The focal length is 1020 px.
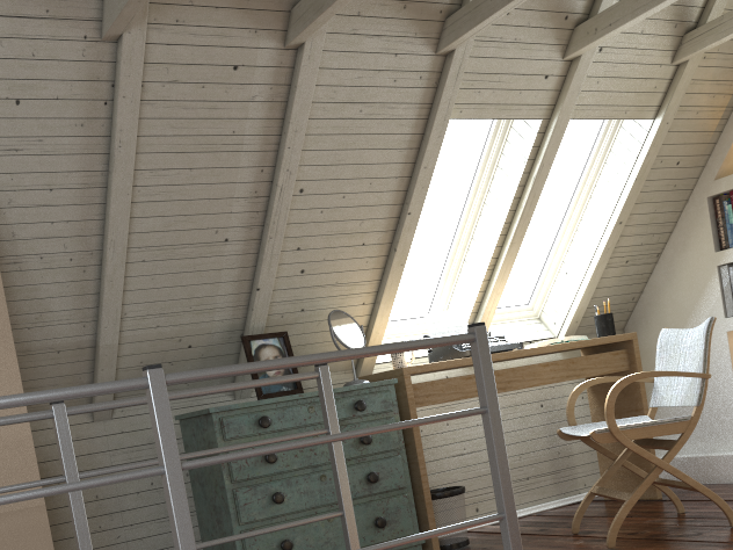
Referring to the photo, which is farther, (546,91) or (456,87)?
(546,91)

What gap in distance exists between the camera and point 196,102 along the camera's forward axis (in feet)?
11.5

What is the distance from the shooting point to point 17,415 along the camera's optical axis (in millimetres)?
2599

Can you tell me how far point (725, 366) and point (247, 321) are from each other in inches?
93.5

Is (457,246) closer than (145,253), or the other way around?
(145,253)

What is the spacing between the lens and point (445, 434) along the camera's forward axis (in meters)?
4.83

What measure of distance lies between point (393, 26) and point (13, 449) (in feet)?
6.20

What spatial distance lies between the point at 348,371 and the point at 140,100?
1.68 m

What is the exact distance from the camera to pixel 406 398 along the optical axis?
4.13 metres

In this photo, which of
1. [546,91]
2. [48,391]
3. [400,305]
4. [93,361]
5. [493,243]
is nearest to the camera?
[48,391]

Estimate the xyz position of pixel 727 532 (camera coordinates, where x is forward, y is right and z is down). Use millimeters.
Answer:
(3576, 1323, 926)

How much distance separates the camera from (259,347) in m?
4.03

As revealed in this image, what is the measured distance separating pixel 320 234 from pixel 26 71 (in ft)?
4.22

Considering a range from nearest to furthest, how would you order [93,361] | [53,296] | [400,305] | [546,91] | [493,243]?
[53,296]
[93,361]
[546,91]
[493,243]
[400,305]

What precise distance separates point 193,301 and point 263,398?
1.49 ft

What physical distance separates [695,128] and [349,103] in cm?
184

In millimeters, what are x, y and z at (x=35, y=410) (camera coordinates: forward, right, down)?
(3927, -1260, 515)

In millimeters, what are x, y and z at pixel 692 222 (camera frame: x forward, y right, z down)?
(5065, 1606, -259)

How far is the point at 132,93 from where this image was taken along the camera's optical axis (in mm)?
3340

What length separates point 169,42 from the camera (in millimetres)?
3349

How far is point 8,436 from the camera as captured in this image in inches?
122

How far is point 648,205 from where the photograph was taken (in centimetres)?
496

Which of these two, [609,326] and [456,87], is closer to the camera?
[456,87]
